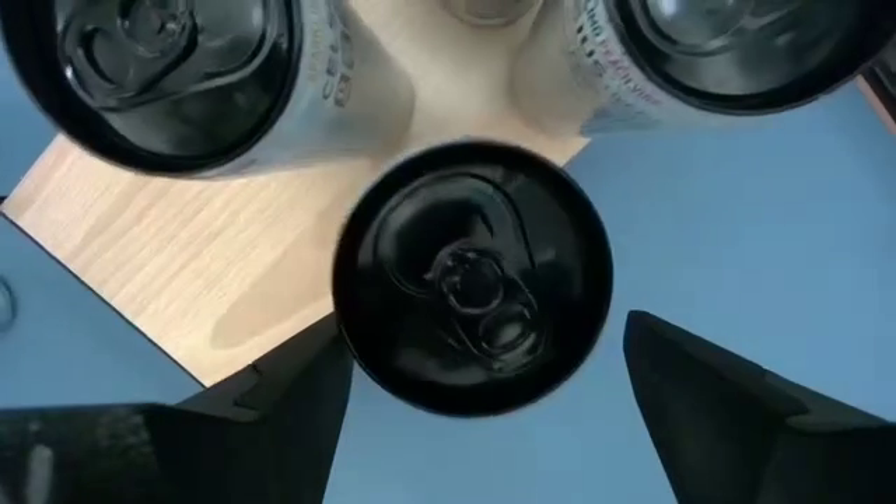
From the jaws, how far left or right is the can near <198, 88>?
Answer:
Roughly 56 millimetres left.
